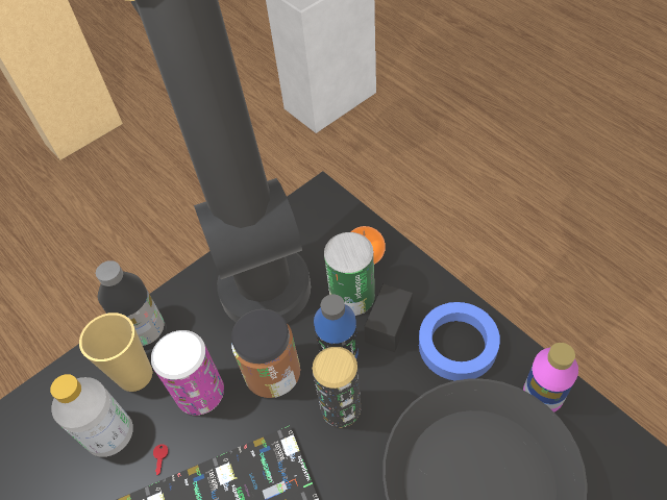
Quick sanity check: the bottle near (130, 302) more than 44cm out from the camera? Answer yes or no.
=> Yes
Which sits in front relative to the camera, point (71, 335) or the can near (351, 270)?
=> can near (351, 270)
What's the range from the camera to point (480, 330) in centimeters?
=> 94.1
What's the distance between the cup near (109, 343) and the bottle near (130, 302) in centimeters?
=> 7.4
